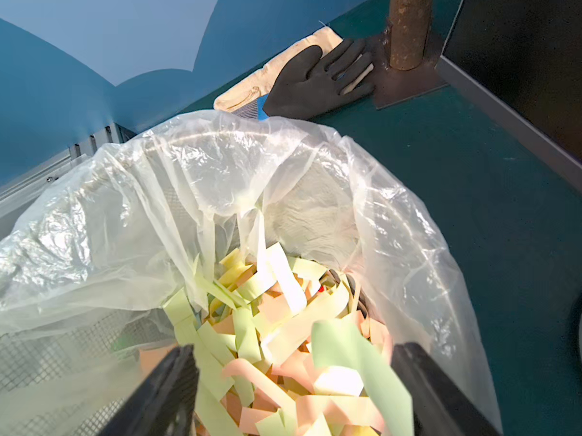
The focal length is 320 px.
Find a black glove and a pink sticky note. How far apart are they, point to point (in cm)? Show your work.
Black glove: at (311, 82), depth ≈ 51.8 cm
Pink sticky note: at (253, 415), depth ≈ 26.4 cm
Gap across the image ≈ 33.2 cm
Depth gap = 51.8 - 26.4 = 25.4 cm
Distance = √(gap across the image² + depth gap²) = √(33.2² + 25.4²) = 41.8 cm
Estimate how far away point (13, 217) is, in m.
0.561
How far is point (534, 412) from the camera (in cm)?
31.4
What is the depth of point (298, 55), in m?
0.541
